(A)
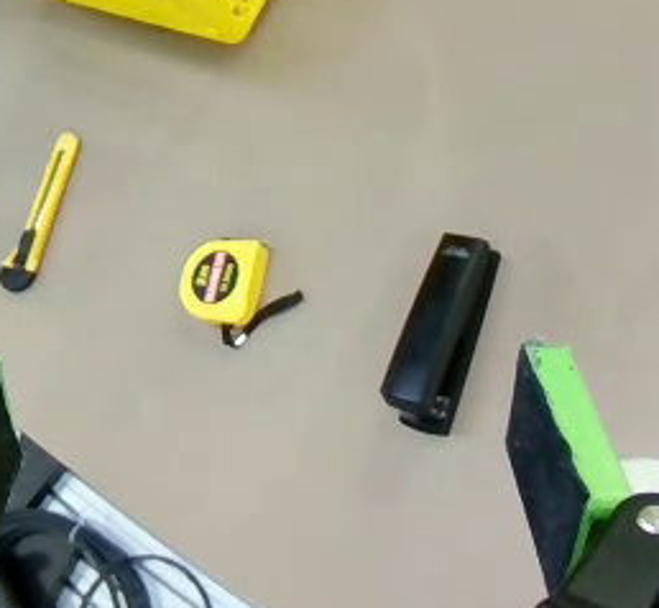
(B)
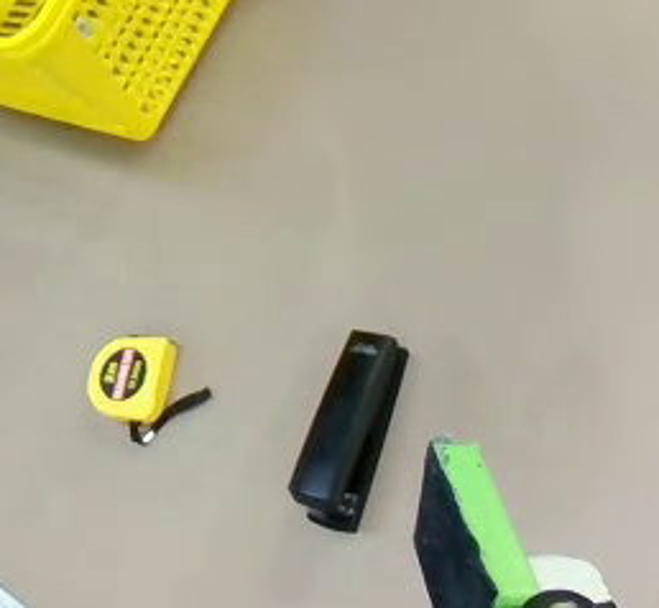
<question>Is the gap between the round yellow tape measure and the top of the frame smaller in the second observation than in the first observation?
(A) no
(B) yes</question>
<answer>A</answer>
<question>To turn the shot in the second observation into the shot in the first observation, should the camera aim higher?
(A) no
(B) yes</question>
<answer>A</answer>
